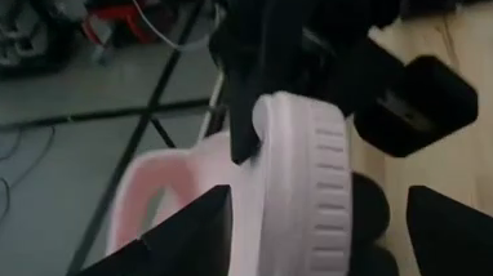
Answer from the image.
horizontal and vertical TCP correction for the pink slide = 0.9 centimetres to the left, 0.5 centimetres up
